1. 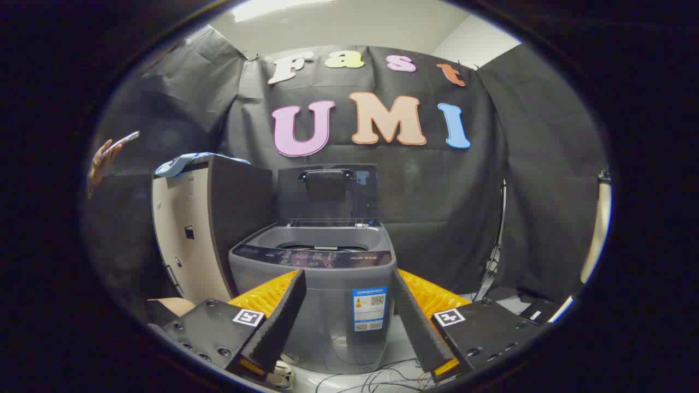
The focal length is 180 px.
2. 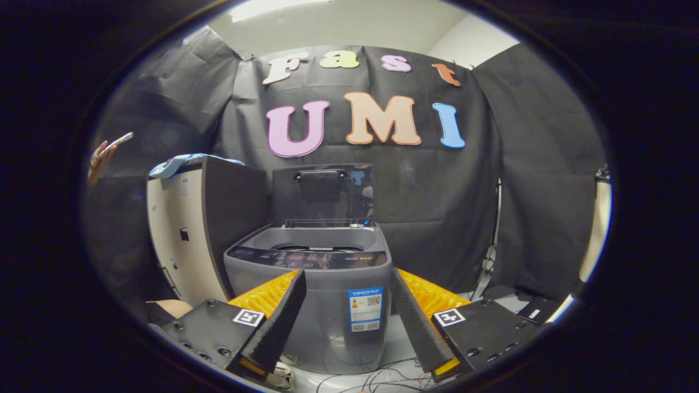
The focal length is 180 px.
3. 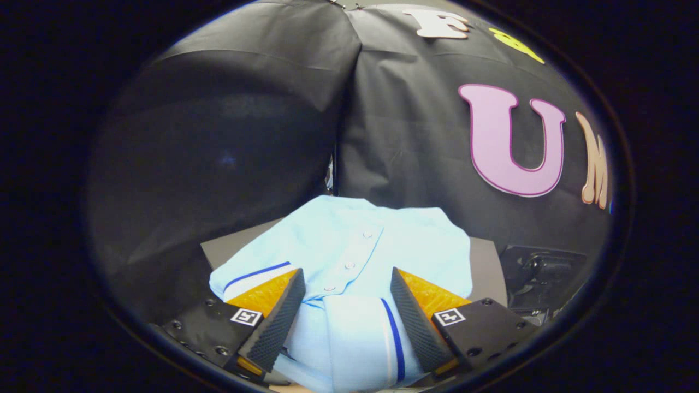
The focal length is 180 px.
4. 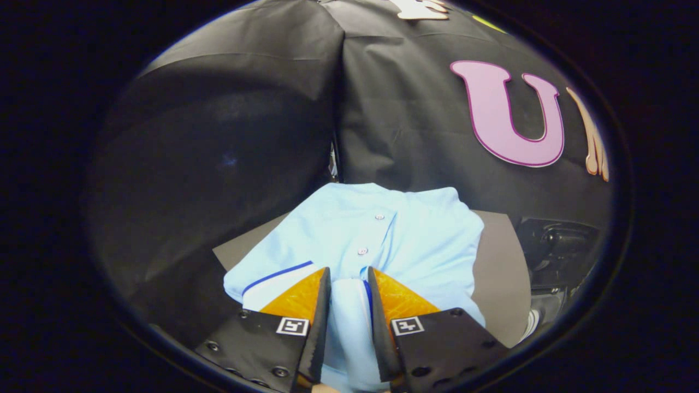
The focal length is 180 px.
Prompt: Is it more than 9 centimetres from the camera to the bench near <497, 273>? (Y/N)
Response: Y

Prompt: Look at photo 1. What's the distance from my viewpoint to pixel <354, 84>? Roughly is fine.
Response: 70 centimetres

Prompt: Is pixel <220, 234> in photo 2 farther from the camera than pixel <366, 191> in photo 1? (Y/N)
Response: N

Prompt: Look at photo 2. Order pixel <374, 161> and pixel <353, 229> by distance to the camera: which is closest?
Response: Pixel <353, 229>

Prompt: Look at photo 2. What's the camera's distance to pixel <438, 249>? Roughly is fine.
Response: 77 centimetres

